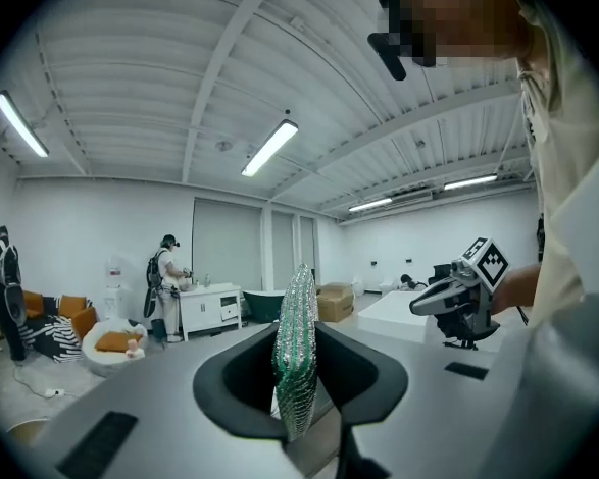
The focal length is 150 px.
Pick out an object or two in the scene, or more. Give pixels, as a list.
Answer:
- green mesh scrub sponge (296, 349)

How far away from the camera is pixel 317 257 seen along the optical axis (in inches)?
186.96

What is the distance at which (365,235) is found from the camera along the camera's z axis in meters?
4.93

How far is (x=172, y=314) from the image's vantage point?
176.9 centimetres

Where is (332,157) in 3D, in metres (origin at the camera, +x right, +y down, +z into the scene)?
(0.529, -1.331, 2.310)

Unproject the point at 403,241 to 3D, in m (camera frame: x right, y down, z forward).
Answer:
(3.063, 0.023, 4.055)

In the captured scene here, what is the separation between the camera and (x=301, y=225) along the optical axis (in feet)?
15.14

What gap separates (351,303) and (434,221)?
10.521 ft

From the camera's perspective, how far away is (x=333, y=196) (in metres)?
4.05

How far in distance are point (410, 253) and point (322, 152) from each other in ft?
12.11

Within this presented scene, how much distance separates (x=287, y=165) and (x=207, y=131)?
143.2cm

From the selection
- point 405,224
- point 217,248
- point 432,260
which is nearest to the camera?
point 217,248

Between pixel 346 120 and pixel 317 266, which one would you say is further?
pixel 317 266

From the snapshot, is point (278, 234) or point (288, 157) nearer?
point (288, 157)

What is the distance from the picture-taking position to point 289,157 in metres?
2.42

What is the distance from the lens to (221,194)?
3.10 meters

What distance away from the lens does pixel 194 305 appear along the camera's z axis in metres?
2.00

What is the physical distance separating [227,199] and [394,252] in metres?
4.76
